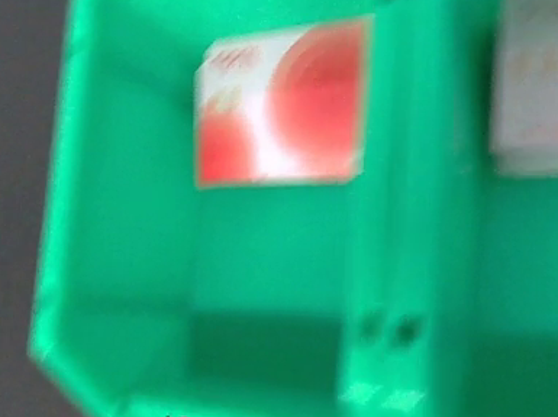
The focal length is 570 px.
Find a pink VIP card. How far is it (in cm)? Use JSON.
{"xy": [279, 93], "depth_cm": 22.2}
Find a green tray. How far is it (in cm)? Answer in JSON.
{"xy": [536, 325], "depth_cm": 18.8}
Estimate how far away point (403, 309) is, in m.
0.14
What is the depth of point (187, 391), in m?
0.22
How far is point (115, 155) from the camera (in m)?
0.21
